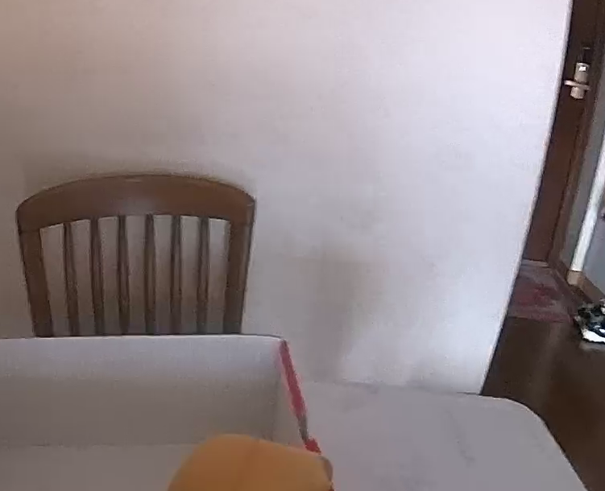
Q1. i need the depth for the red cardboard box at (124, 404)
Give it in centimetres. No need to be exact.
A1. around 47 centimetres

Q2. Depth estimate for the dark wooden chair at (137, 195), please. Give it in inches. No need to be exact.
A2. around 44 inches

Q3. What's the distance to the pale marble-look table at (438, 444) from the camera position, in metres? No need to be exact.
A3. around 0.54 metres

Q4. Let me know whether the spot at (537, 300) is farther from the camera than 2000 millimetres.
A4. yes

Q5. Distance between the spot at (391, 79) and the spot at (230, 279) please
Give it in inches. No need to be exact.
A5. around 20 inches

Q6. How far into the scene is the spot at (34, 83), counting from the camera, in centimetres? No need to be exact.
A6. around 107 centimetres

